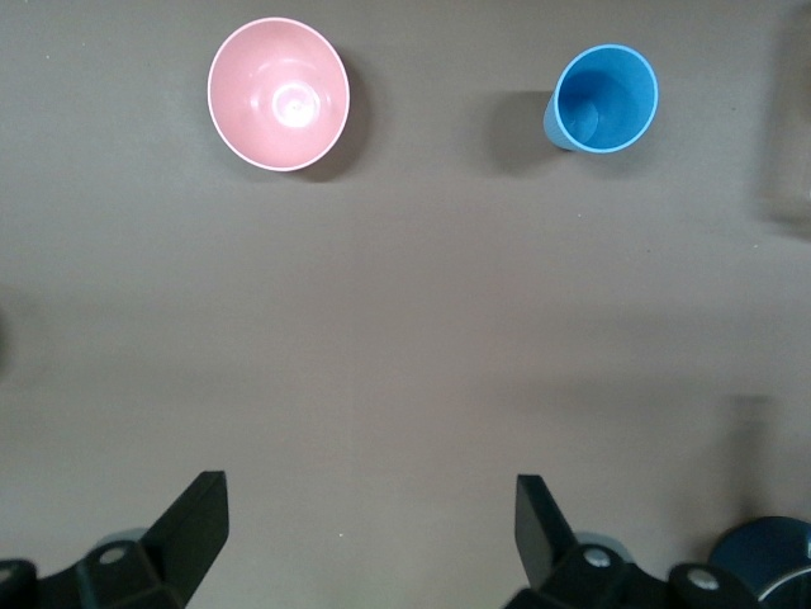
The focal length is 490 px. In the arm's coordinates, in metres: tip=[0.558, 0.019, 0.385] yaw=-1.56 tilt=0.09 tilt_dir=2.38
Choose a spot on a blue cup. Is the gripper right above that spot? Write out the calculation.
Blue cup: at (603, 102)
Going straight down, the gripper lands at: (417, 298)
Gap right in the picture ≈ 0.183 m
Gap up in the picture ≈ 0.196 m
Picture right, in the arm's axes = (cos(yaw), sin(yaw)) = (cos(-1.56), sin(-1.56)) = (0.011, -1.000)
Picture up, in the arm's axes = (-sin(yaw), cos(yaw)) = (1.000, 0.011)
Move = gap right × picture right + gap up × picture up = 0.183 × (0.011, -1.000) + 0.196 × (1.000, 0.011) = (0.198, -0.181) m
New position = tip + move = (0.558, 0.019) + (0.198, -0.181) = (0.756, -0.162) m
Length of the move = √(0.198² + (-0.181)²) = 0.268 m
Lined up (within 0.02 m)? 0.268 ≥ 0.02, so no
